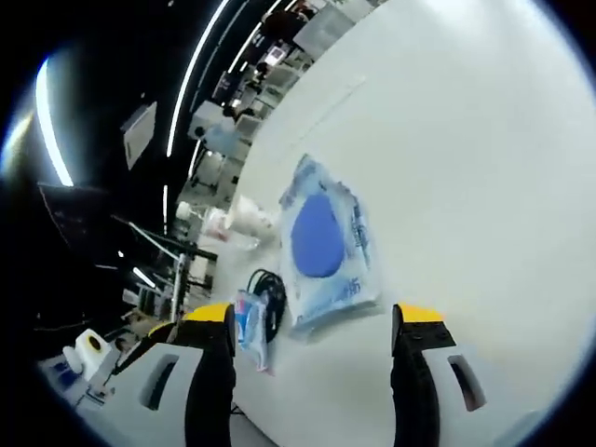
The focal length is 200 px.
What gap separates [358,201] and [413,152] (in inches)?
2.90

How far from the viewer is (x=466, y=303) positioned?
3.31 inches

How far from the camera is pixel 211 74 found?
3.87m

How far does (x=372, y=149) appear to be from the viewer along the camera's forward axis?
20.8 centimetres

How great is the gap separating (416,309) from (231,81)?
3.88 m

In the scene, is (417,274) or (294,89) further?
(294,89)

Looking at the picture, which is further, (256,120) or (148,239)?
(256,120)

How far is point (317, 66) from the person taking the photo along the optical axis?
621 millimetres

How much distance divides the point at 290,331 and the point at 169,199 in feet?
19.49

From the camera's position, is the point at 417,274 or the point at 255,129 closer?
the point at 417,274

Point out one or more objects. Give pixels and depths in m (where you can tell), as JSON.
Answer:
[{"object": "cable", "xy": [270, 291]}, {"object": "tissue pack", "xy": [250, 321], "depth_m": 0.207}, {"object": "wipes pack", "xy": [321, 242], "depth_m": 0.209}, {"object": "table", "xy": [484, 140]}]

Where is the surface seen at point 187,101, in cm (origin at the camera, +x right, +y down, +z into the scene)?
(-332.9, -315.5, 390.3)

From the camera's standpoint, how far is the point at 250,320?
0.678 ft

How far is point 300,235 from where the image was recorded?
9.71 inches

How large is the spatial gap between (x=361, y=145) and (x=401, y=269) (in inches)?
6.28

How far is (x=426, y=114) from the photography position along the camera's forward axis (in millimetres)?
154

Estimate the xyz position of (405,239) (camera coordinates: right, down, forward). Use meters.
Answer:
(0.075, 0.018, 0.141)

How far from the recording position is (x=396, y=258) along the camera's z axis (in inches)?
5.59
